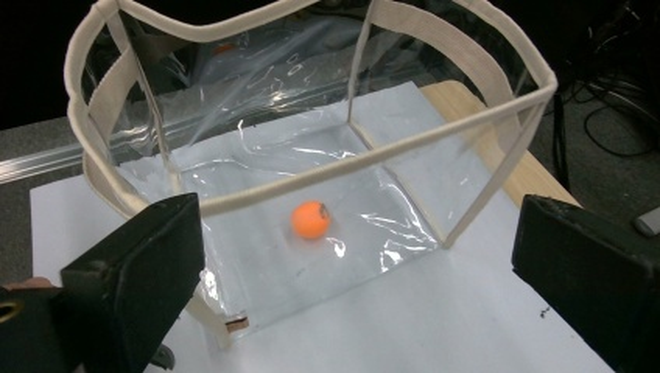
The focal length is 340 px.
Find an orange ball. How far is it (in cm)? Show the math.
Pixel: (310, 215)
Edges: (296, 234), (324, 206)
Size in pixels = sqrt((324 - 296)**2 + (234 - 206)**2) = 40 px
True size ~ 4.2 cm
Distance from the camera = focal length * true size / size in pixels = 340 * 4.2 / 40 = 35.7 cm
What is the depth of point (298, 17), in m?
0.267
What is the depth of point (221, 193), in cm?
38.3
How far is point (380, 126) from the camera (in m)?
0.454
